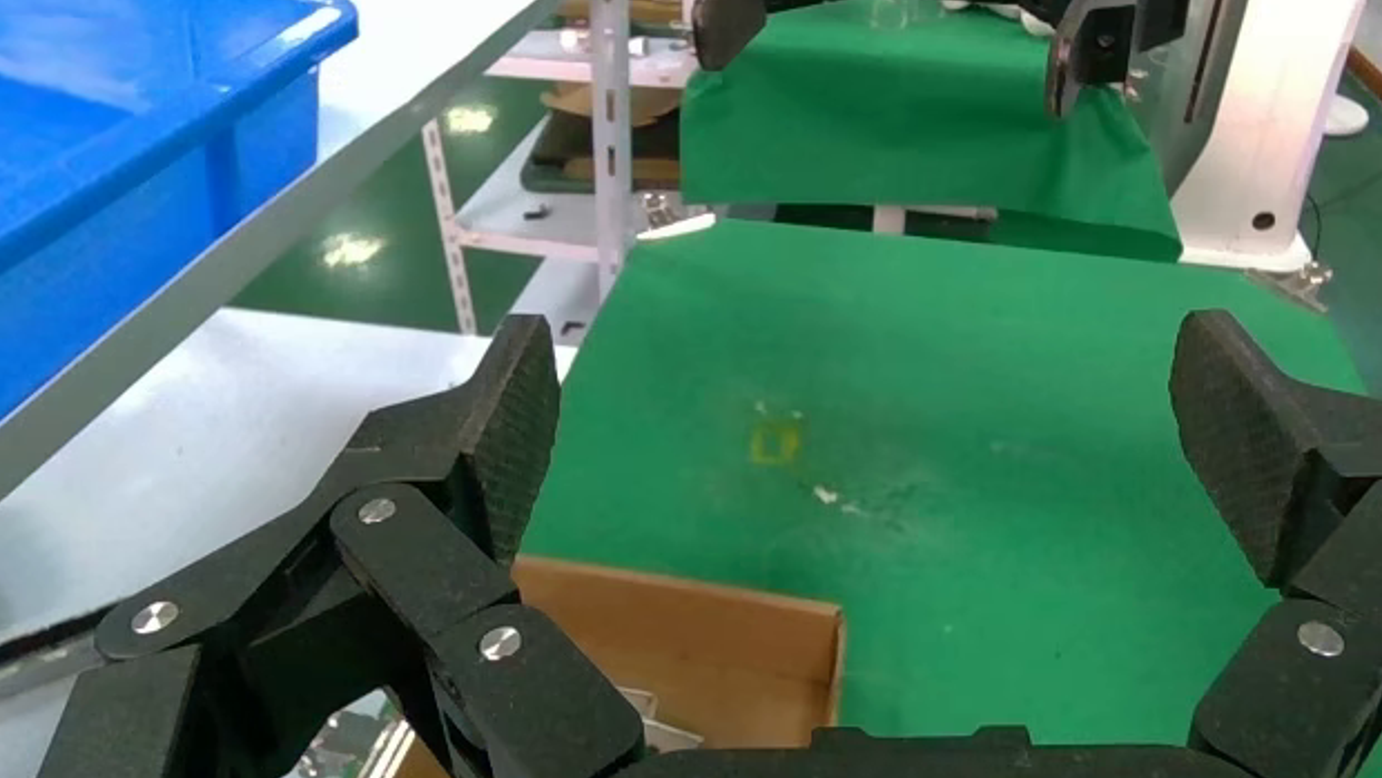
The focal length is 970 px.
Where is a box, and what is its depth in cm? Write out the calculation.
Position in the image: (732, 652)
Endpoints: (662, 721), (685, 580)
Apparent span = √((685 - 662)² + (721 - 580)²) = 143 px
Real span ≈ 7.5 cm
Depth = focal length · real span / apparent span = 970 · 7.5 / 143 = 50.9 cm
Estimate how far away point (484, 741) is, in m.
0.078
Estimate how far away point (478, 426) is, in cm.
12.0
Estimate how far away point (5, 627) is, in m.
0.651
